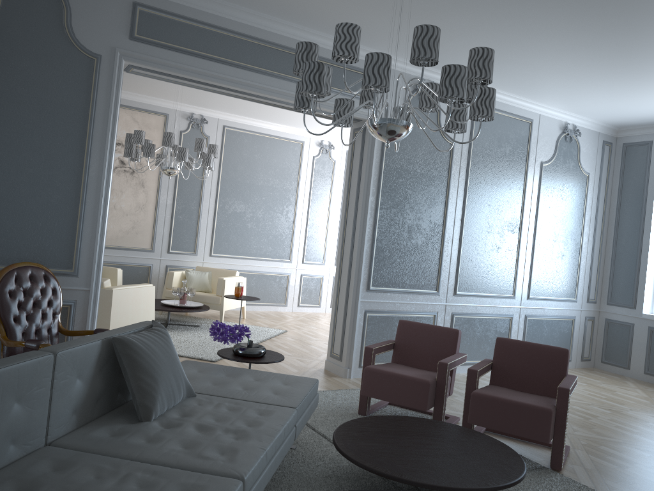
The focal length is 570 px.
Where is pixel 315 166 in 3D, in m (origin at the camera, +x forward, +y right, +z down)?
(8.68, -0.18, -1.06)

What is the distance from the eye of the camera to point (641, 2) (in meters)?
3.38

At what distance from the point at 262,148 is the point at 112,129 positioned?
14.9 feet

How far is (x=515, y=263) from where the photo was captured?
5767 millimetres

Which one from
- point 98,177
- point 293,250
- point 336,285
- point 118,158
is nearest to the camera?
point 98,177

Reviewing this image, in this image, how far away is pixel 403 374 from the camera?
3523mm

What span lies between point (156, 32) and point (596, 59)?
10.8 ft

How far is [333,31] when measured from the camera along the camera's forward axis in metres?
4.35

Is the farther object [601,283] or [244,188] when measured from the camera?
[244,188]

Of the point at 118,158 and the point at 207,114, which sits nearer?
the point at 118,158

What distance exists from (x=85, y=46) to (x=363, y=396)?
2892 millimetres

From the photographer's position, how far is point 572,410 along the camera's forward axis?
14.7 ft

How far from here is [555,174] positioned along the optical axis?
601 centimetres

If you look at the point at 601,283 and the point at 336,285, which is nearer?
the point at 336,285

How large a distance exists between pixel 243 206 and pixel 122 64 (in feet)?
14.5

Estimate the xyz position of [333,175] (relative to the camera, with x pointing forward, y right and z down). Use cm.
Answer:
(884, 9, -94)

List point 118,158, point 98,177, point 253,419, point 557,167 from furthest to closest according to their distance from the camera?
point 118,158, point 557,167, point 98,177, point 253,419

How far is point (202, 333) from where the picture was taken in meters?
6.06

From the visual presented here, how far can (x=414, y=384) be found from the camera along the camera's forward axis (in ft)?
11.4

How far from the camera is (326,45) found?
4514 millimetres

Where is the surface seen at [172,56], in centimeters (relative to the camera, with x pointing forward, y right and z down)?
(391, -106, -123)

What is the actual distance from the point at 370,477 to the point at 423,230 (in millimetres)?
2741

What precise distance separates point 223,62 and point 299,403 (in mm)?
2564
